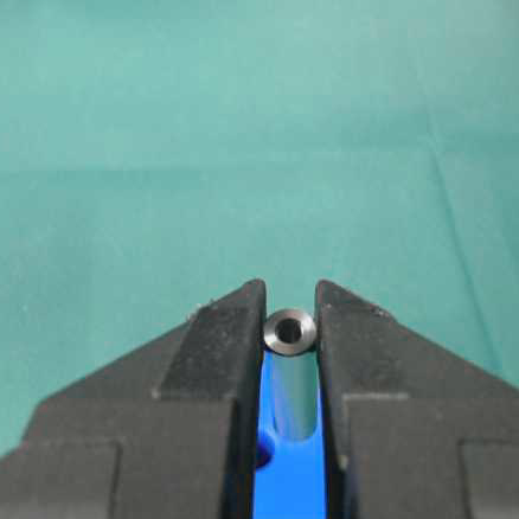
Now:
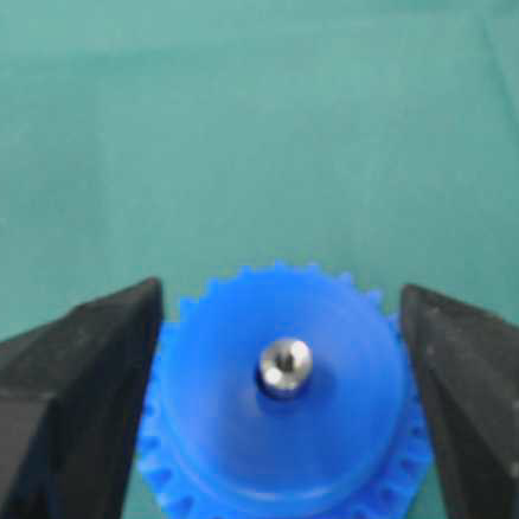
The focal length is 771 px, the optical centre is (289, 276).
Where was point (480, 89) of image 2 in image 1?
[429, 213]
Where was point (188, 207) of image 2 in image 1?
[180, 304]
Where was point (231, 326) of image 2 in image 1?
hidden
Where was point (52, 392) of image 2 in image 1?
on the gripper
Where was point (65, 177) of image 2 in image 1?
[78, 274]
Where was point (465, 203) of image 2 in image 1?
[411, 309]
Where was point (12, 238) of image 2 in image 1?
[30, 325]
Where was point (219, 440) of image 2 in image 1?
hidden
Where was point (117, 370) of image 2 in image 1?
on the gripper
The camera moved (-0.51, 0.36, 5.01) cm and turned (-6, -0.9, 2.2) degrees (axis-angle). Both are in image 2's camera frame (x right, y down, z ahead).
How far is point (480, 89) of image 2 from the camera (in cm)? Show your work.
In image 1: (429, 213)
Lens distortion: small
Corrected for the turn = (429, 213) rotated by (6, 0.9, -2.2) degrees = (440, 125)
Shift in x = 440 − 480 = -40 px
Pixels from centre = 440 − 289 = 151 px
Depth = (focal length × move right − pixels from centre × move ahead) ÷ shift = (771 × (-0.51) − 151 × 5.01) ÷ (-40) = (-393.21 − 756.51) ÷ (-40) = -1149.72 ÷ (-40) = 28.7 cm
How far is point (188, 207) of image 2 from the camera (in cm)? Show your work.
In image 1: (180, 304)
Lens distortion: small
Corrected for the turn = (180, 304) rotated by (6, 0.9, -2.2) degrees = (192, 227)
Shift in y = 227 − 207 = 20 px
Pixels from centre = 227 − 276 = -49 px
Depth = (focal length × move down − pixels from centre × move ahead) ÷ shift = (771 × 0.36 − (-49) × 5.01) ÷ 20 = (277.56 − (-245.49)) ÷ 20 = 523.05 ÷ 20 = 26.2 cm
